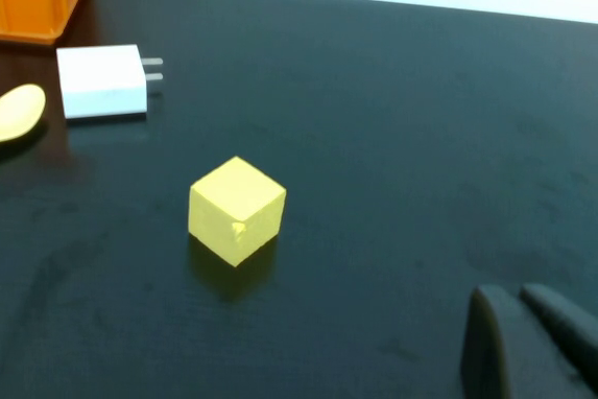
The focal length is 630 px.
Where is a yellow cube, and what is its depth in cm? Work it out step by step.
Pixel: (235, 210)
Endpoints: (207, 247), (262, 172)
Size in the image = sqrt((262 - 207)**2 + (247 - 172)**2) = 93 px
Physical size ~ 5.2 cm
Depth = focal length * physical size / size in the image = 630 * 5.2 / 93 = 35.2 cm
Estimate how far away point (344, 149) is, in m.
0.439
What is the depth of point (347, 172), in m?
0.420
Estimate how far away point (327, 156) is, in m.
0.432
